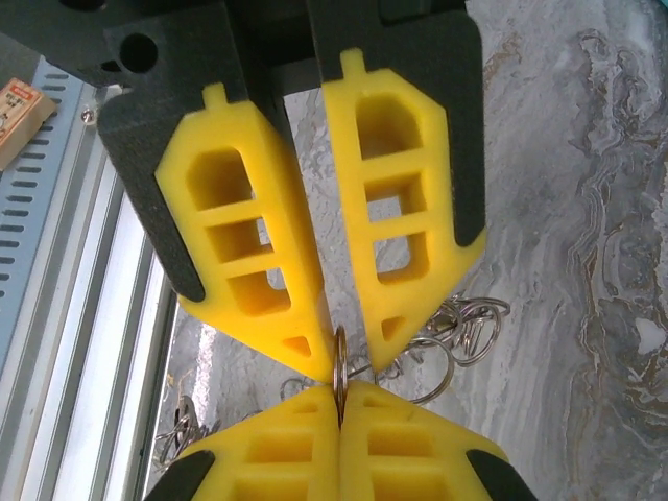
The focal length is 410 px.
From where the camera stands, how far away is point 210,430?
0.236 metres

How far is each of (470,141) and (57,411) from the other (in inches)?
11.01

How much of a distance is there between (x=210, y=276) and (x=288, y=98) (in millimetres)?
245

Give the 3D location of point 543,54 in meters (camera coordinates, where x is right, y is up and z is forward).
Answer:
(0.154, 0.146, 0.299)

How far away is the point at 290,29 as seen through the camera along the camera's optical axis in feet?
0.265

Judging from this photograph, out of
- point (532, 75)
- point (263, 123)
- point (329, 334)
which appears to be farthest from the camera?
point (532, 75)

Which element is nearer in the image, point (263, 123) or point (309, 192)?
point (263, 123)

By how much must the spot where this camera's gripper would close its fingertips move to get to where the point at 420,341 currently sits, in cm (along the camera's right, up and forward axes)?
(5.0, -2.0, 15.3)

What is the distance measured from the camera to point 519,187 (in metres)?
0.272

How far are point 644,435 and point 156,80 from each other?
296 millimetres

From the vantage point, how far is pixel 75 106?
0.966ft

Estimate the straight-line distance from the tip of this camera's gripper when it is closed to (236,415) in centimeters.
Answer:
16.8

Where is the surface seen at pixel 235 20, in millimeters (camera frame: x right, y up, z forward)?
(-17, 40, 69)

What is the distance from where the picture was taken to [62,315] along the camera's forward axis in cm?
25.6

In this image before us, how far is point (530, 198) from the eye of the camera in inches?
10.63

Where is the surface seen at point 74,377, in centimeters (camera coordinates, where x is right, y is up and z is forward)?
(-15.9, -7.7, 24.6)

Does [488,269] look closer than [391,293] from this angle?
No

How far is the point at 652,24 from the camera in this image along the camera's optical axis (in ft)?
0.998

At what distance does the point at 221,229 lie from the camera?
0.259 ft

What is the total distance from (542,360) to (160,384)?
231 millimetres

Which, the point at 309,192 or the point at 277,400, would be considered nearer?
the point at 277,400

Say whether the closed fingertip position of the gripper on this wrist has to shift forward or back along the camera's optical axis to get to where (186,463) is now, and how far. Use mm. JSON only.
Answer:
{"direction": "back", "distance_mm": 32}

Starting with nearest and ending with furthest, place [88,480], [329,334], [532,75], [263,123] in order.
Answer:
[263,123] < [329,334] < [88,480] < [532,75]

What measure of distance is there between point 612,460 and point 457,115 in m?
0.253

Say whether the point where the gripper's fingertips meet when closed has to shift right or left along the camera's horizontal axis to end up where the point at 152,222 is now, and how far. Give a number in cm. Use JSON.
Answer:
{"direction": "left", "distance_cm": 3.4}

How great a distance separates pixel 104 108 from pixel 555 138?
292 mm

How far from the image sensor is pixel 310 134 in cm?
28.5
